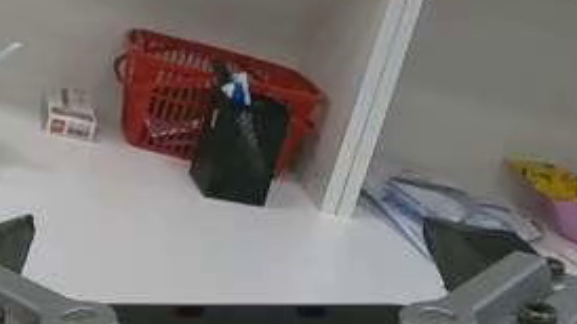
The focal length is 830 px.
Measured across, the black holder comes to 87 mm.
